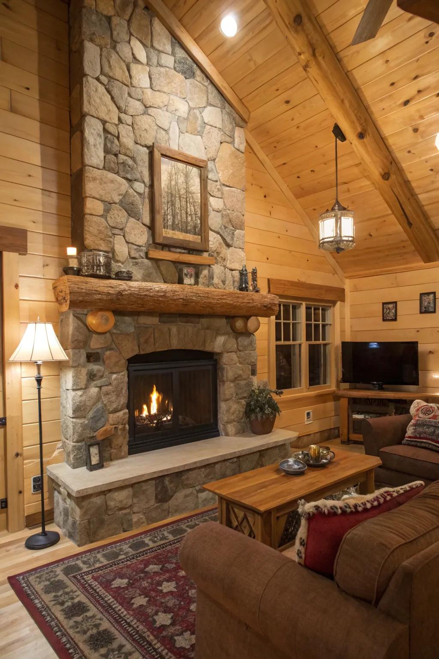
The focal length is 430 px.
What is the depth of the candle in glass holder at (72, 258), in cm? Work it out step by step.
Edge pixels: (71, 246), (73, 267)
True span: about 15.6 cm
Span in the image = sqrt((73 - 71)^2 + (267 - 246)^2) = 21 px
Depth = focal length * true span / span in the image = 430 * 15.6 / 21 = 319.4 cm
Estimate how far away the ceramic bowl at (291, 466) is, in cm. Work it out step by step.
Edge pixels: (279, 462), (305, 472)
True span: about 18.5 cm
Span in the image = sqrt((305 - 279)^2 + (472 - 462)^2) = 28 px
Depth = focal length * true span / span in the image = 430 * 18.5 / 28 = 284.1 cm
